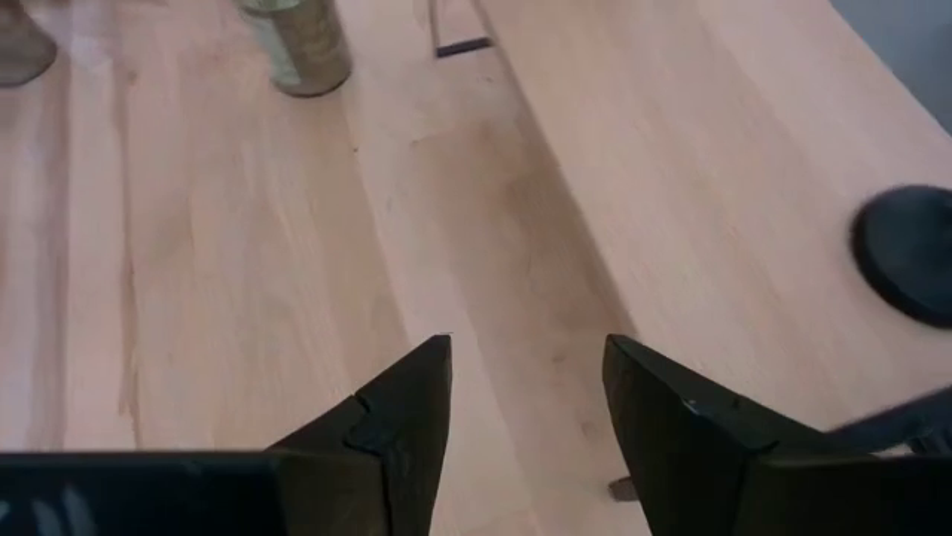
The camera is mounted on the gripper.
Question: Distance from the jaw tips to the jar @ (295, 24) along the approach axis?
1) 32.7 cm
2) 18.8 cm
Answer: 1)

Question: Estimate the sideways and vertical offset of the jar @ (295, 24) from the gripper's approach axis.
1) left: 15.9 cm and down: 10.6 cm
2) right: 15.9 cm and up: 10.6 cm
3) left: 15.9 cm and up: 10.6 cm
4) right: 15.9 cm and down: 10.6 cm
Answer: 3)

